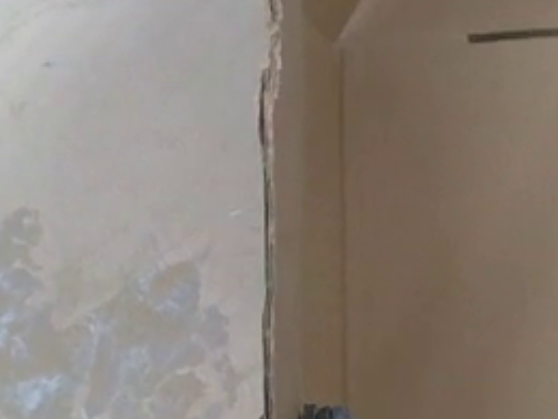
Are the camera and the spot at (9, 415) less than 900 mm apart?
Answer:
yes
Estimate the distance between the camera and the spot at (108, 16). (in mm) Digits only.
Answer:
490
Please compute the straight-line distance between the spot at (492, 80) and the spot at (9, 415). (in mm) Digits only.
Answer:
267
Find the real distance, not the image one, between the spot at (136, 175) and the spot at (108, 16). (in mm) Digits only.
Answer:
93
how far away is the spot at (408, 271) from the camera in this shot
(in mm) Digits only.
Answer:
406
